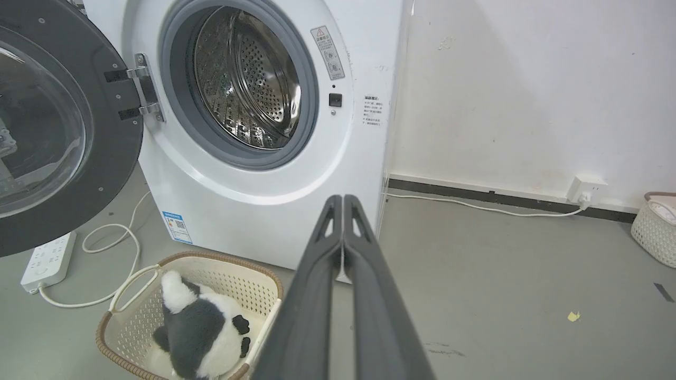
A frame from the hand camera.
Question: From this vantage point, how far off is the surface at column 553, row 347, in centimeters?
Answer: 55.6 cm

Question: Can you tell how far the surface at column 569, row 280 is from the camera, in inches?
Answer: 27.9 in

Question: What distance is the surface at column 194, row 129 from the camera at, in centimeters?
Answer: 56.5 cm

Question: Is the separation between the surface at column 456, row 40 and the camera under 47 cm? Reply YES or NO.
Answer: NO

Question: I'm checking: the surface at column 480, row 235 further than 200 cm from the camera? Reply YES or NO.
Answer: NO

